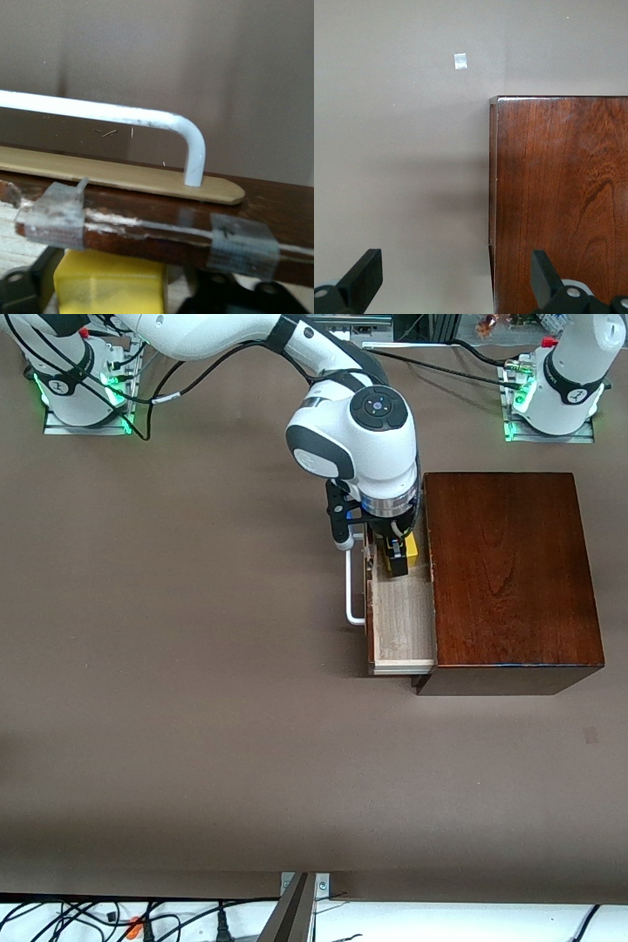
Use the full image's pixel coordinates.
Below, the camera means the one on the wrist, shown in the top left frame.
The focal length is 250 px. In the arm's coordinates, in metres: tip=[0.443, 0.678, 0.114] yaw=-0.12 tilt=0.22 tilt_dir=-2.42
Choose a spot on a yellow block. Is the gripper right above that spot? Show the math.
Yellow block: at (112, 288)
Going straight down, the gripper lands at: (148, 182)
Error right in the image ≈ 0.004 m
Error up in the image ≈ 0.016 m, ignoring height (the point only appears below the landing spot because of the viewpoint)
Image right, in the arm's axes = (cos(yaw), sin(yaw)) = (cos(-0.12), sin(-0.12)) = (0.993, -0.120)
Image up, in the arm's axes = (-sin(yaw), cos(yaw)) = (0.120, 0.993)
Move = error right · image right + error up · image up = 0.004 · (0.993, -0.120) + 0.016 · (0.120, 0.993) = (0.006, 0.015) m
Target = tip + move = (0.443, 0.678) + (0.006, 0.015) = (0.449, 0.693) m
Distance to move = √(0.006² + 0.015²) = 0.016 m
Lined up (within 0.02 m)? 0.016 < 0.02, so yes
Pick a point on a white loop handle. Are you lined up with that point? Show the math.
White loop handle: at (97, 115)
Going straight down, the gripper lands at: (148, 182)
Error right in the image ≈ -0.004 m
Error up in the image ≈ 0.090 m
Image right, in the arm's axes = (cos(yaw), sin(yaw)) = (cos(-0.12), sin(-0.12)) = (0.993, -0.120)
Image up, in the arm's axes = (-sin(yaw), cos(yaw)) = (0.120, 0.993)
Move = error right · image right + error up · image up = -0.004 · (0.993, -0.120) + 0.090 · (0.120, 0.993) = (0.007, 0.090) m
Target = tip + move = (0.443, 0.678) + (0.007, 0.090) = (0.450, 0.768) m
Distance to move = √(0.007² + 0.090²) = 0.090 m
Lined up (within 0.02 m)? 0.090 ≥ 0.02, so no
